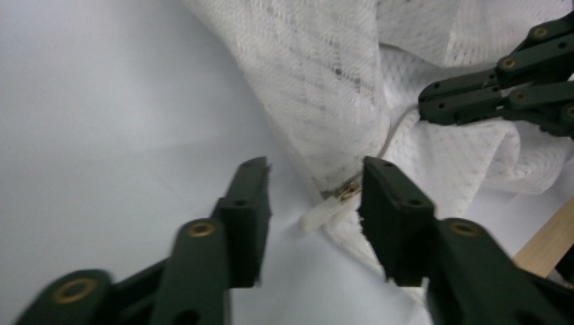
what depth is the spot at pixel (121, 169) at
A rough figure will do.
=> Approx. 4 inches.
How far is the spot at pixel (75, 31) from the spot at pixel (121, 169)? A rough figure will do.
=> Approx. 2 inches.
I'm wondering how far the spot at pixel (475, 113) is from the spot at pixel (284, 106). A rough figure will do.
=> Approx. 5 inches.
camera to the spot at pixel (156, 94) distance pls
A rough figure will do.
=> Approx. 5 inches.
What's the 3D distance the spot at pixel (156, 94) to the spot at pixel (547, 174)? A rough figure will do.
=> Approx. 9 inches.
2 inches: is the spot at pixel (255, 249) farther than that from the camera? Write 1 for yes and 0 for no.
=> 1
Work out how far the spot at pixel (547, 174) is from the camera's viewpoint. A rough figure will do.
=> Approx. 7 inches.
